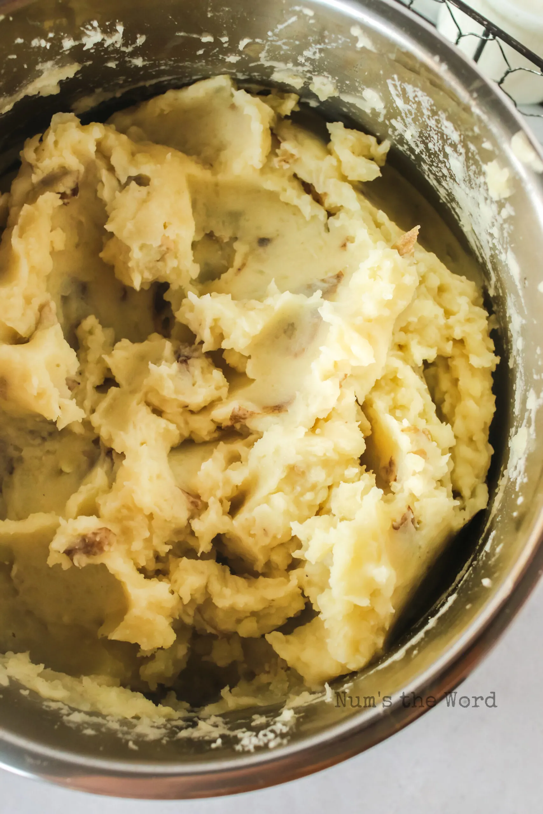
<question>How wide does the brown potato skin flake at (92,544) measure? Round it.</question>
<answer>0.01 m.</answer>
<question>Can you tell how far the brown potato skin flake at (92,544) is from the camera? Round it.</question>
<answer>0.31 m.</answer>
